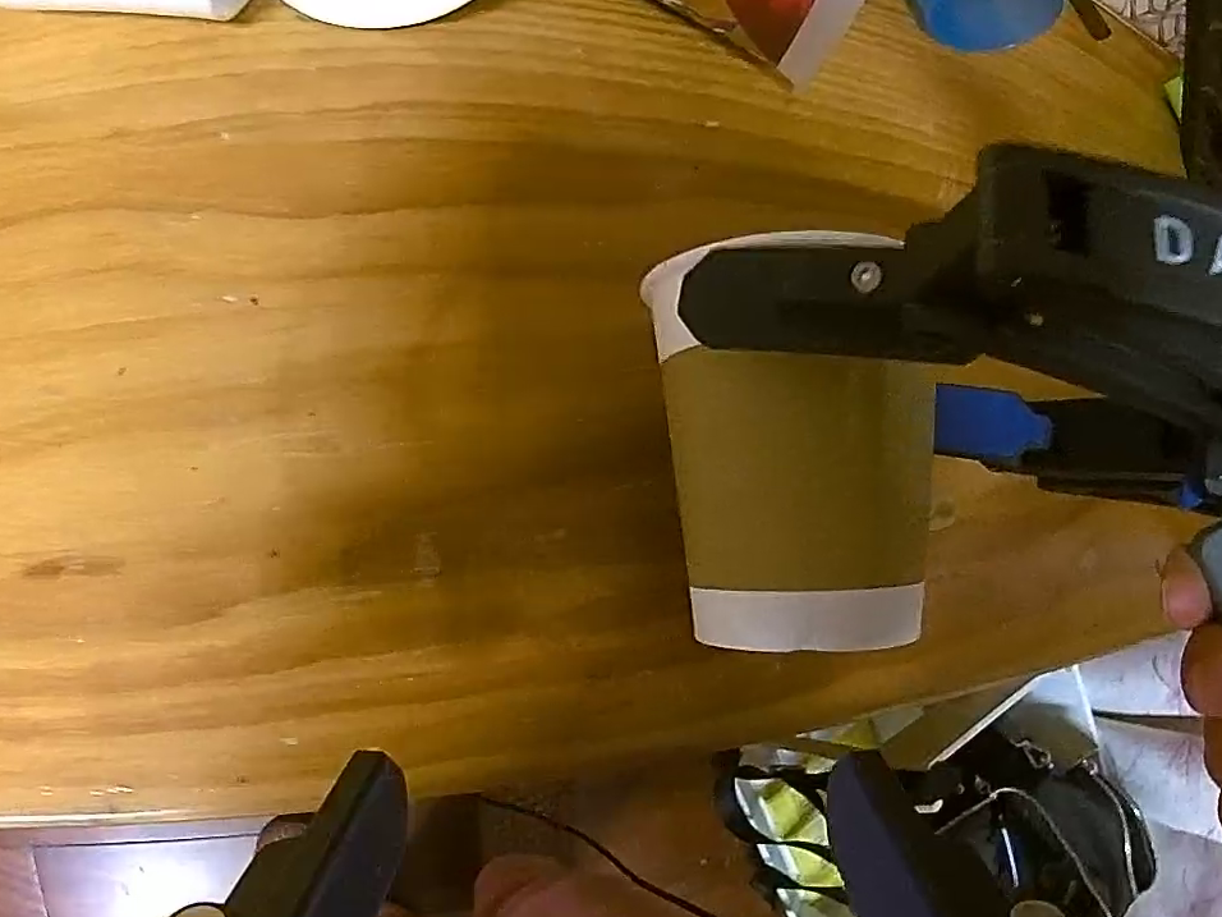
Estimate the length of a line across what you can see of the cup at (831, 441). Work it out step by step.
True size ≈ 5.4 cm
Edge pixels: (674, 466), (931, 426)
Size in pixels = √((931 − 674)² + (466 − 426)²) = 260 px
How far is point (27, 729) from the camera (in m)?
0.139
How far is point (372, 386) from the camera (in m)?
0.176
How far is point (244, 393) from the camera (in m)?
0.165
